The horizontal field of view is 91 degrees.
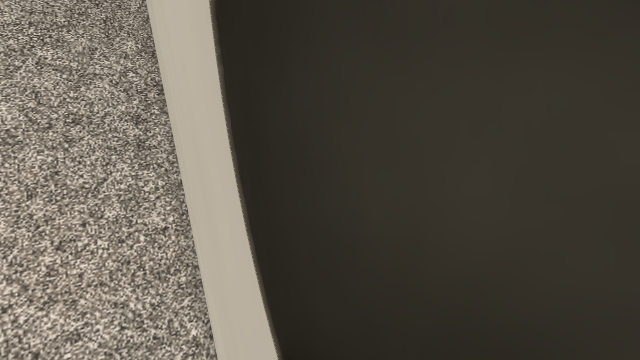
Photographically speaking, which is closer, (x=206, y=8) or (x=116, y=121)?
(x=206, y=8)

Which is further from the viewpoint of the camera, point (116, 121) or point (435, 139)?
point (116, 121)

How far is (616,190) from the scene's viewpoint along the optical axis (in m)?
0.08

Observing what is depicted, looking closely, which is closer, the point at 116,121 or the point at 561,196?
the point at 561,196

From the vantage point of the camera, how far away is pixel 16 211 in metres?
0.75

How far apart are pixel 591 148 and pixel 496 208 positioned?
37mm

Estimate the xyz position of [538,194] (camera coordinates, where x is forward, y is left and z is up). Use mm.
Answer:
(102, -70, -5)

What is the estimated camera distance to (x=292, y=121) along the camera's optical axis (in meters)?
0.29

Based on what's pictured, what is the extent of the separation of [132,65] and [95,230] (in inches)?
20.98

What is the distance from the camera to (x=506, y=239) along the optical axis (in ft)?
0.38

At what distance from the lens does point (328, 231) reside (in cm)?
26.4

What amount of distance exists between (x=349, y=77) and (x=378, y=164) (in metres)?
0.06

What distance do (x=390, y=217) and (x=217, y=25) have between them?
19.83 inches

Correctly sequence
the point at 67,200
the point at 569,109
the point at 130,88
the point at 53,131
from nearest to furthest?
the point at 569,109 < the point at 67,200 < the point at 53,131 < the point at 130,88

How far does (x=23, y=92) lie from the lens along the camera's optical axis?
0.87m

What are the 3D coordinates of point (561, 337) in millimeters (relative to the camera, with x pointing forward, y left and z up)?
(104, -79, -52)

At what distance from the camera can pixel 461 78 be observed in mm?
121

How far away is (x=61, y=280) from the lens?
0.72m

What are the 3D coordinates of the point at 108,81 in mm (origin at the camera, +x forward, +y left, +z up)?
(955, 635, 296)

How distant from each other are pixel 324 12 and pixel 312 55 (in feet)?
0.11

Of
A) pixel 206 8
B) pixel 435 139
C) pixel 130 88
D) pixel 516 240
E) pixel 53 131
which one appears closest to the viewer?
pixel 206 8

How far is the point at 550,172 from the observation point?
9.8 cm
